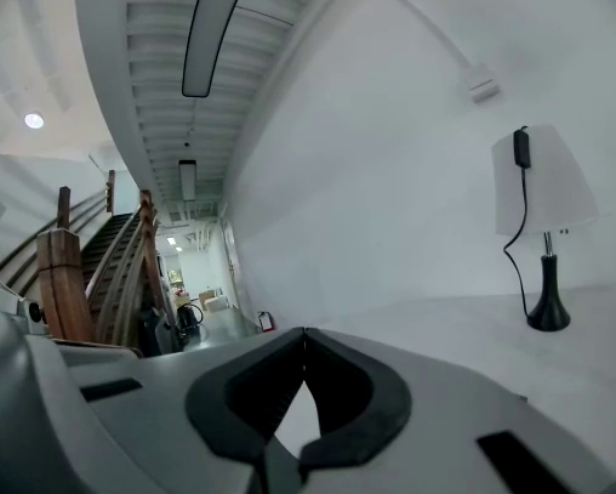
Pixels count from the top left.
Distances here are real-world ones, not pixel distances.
The distance of pixel (422, 233) from pixel (209, 181) is about 11 feet.
A string stretched from pixel (212, 328) to pixel (166, 158) would measure 9 feet.
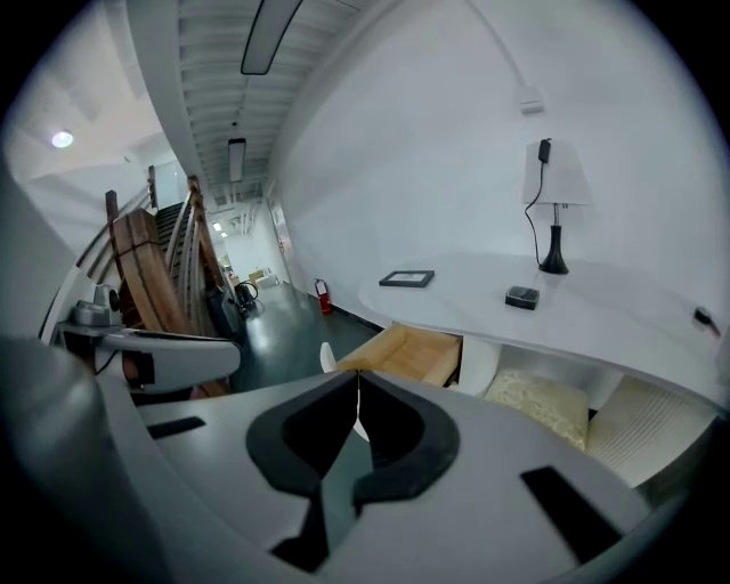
The distance of pixel (204, 291) from the drawer at (406, 351) is about 7 feet.
A string stretched from pixel (481, 391) to pixel (246, 326) would measure 9 feet.
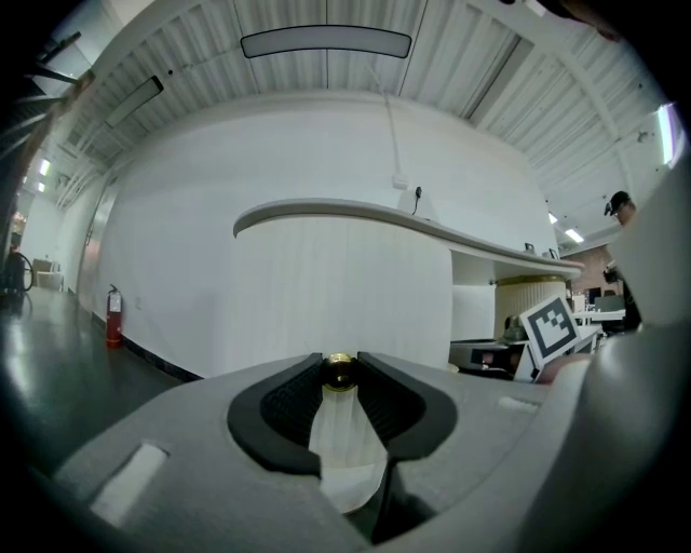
The distance of the small brass knob at (340, 371) from pixel (265, 150) is about 4 feet.
A string stretched from pixel (276, 271) to pixel (325, 189) would measure 3 feet.
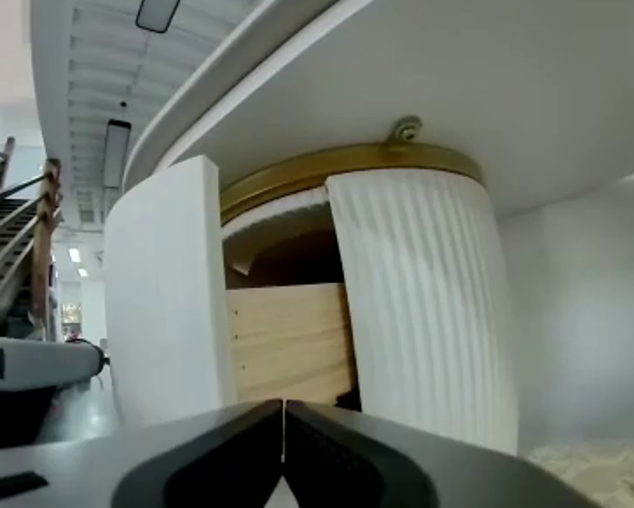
The distance of pixel (189, 68) from the ribbed white cabinet at (425, 308) is about 8 feet.
